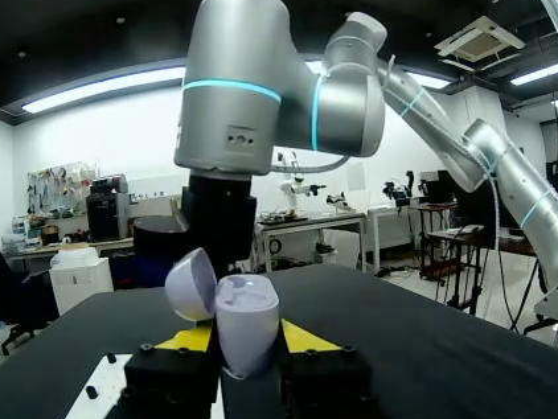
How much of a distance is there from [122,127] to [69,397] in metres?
3.326

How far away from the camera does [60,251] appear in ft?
5.659

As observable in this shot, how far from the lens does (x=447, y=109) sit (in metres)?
4.109

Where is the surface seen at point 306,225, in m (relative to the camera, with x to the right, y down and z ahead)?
(0.231, 0.134, 2.362)

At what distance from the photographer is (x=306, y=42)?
9.693ft

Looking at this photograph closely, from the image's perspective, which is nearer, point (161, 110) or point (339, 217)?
point (339, 217)

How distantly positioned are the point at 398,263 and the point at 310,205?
1460 millimetres

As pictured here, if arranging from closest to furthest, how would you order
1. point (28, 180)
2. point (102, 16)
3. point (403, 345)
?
1. point (403, 345)
2. point (102, 16)
3. point (28, 180)

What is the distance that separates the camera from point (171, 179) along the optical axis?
2928mm

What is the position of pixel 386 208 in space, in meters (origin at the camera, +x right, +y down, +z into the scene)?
(1.177, -0.020, 2.889)

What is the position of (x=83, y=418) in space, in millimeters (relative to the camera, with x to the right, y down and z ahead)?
(-178, 198, 157)

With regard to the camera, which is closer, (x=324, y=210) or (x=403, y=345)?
(x=403, y=345)

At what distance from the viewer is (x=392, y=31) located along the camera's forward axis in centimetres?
319.9

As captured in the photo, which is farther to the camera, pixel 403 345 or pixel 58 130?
pixel 58 130

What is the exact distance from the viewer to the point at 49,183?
2602 millimetres

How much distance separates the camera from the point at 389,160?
3.477 metres

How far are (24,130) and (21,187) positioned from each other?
0.824 metres

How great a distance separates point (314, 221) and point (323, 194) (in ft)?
2.134

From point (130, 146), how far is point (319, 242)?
2.517 meters

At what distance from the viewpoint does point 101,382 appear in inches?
8.76

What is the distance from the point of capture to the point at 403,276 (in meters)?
2.781

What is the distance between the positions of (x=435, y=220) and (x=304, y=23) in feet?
9.667

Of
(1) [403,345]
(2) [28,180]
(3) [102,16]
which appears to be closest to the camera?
(1) [403,345]
